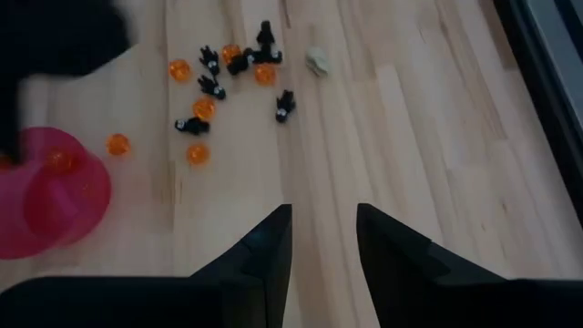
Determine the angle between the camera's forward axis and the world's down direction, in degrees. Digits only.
16

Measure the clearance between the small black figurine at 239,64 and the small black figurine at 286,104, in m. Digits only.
0.048

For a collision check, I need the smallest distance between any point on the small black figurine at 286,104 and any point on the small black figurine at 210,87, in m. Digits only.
0.058

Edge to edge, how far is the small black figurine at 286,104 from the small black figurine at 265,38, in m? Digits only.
0.038

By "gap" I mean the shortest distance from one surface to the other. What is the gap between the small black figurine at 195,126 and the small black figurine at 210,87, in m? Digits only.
0.029

